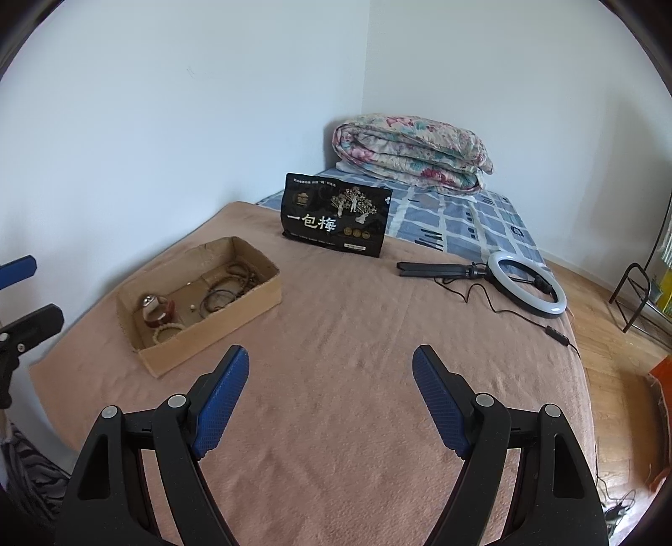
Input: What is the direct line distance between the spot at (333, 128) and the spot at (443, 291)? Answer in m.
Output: 1.039
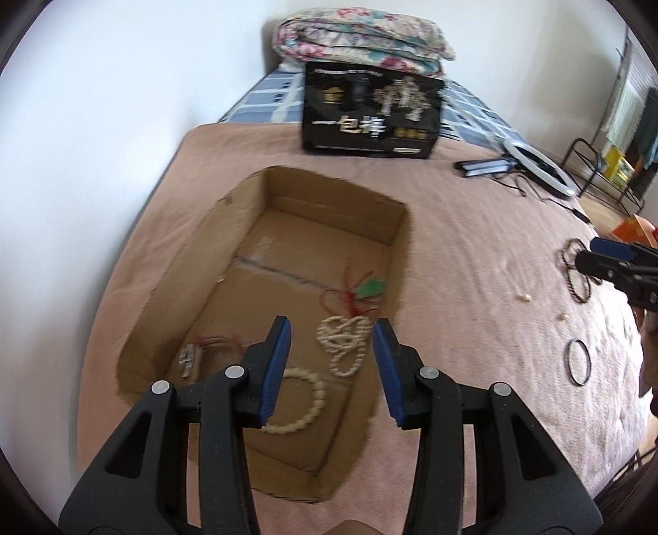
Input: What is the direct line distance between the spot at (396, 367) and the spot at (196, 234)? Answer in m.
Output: 0.189
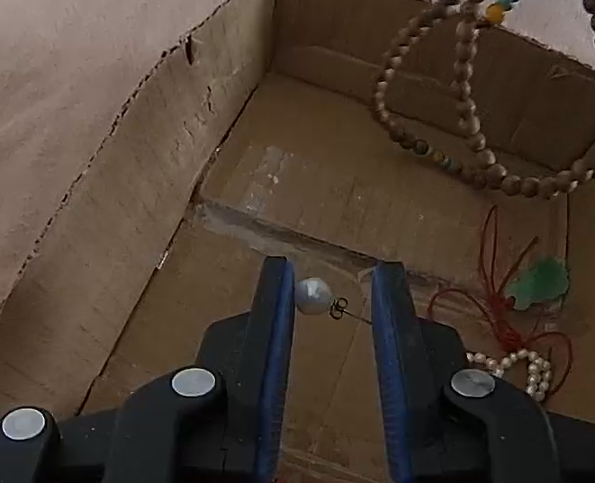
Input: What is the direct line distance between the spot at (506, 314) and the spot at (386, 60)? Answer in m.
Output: 0.112
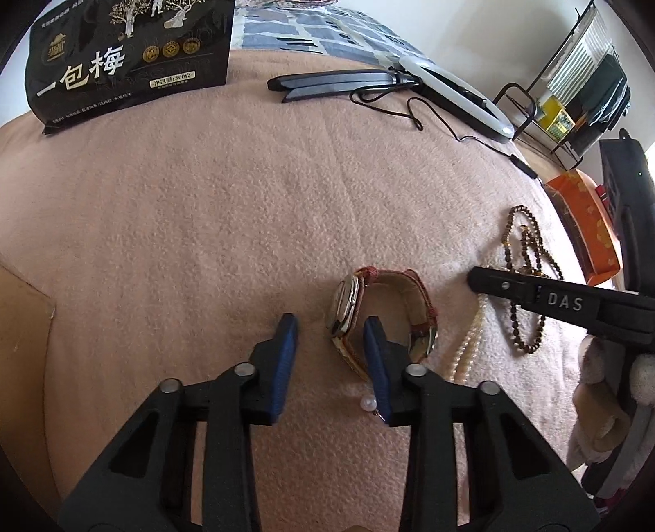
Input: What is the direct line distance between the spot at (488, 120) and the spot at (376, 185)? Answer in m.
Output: 0.277
